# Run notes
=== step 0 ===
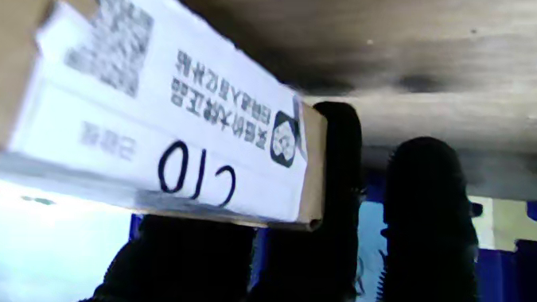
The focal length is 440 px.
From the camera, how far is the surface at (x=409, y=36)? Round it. Depth: 0.09 m.
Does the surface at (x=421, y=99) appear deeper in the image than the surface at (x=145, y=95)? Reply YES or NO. YES
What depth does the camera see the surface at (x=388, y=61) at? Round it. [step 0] 0.10 m, roughly.
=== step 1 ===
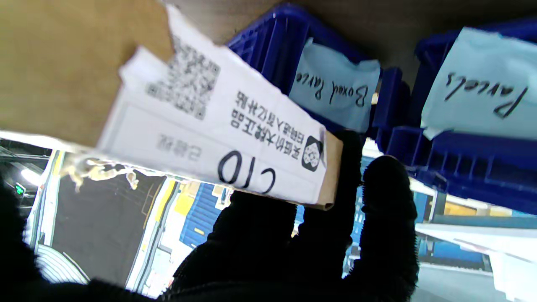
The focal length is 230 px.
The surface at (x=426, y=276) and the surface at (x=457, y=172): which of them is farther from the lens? Looks like the surface at (x=426, y=276).
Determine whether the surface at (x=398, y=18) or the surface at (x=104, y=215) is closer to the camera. The surface at (x=398, y=18) is nearer.
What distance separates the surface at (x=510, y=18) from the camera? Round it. The depth is 0.19 m.
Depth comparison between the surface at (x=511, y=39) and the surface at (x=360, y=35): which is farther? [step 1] I'd go with the surface at (x=360, y=35).
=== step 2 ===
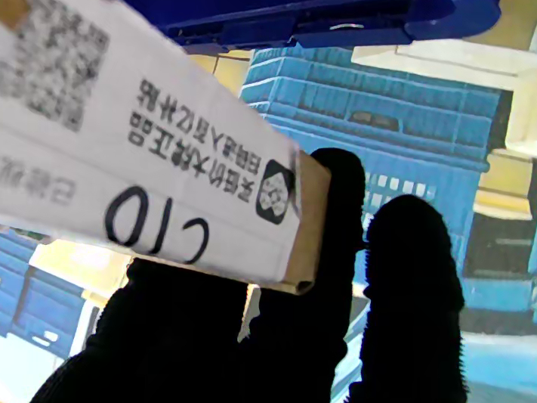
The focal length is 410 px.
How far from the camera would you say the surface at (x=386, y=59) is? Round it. It's 0.36 m away.
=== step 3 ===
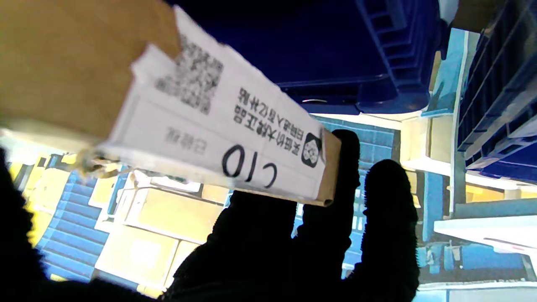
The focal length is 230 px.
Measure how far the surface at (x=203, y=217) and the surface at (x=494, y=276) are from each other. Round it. Approximately 0.33 m.
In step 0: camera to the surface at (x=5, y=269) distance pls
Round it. Looks like 0.78 m.
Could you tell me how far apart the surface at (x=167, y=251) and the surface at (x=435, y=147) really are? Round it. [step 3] My estimate is 0.35 m.
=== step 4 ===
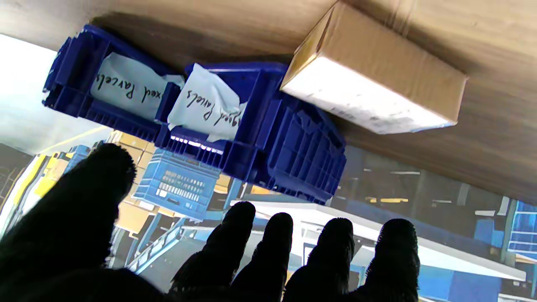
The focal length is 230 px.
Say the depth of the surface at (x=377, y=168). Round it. Depth: 0.51 m.
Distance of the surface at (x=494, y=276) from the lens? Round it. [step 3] About 0.24 m from the camera.
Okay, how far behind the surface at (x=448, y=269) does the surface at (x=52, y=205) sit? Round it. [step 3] Close to 0.05 m.
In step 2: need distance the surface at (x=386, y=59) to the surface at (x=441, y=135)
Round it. Around 0.08 m.
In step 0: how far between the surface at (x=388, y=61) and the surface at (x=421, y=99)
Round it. ~0.03 m
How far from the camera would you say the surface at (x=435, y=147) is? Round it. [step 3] Maybe 0.28 m.
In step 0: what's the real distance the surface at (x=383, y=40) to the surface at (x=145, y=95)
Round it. It comes to 0.05 m.
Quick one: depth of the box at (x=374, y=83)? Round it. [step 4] 0.16 m from the camera.
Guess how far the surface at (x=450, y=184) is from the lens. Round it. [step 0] Somewhere near 0.12 m.
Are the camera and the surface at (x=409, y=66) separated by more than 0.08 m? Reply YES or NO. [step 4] YES
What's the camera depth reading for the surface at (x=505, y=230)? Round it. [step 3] Roughly 0.25 m.
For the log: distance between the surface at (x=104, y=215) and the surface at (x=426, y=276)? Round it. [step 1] It's about 0.86 m.
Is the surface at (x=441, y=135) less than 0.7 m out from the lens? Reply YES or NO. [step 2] YES
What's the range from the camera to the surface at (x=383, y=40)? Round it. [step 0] Around 0.09 m.
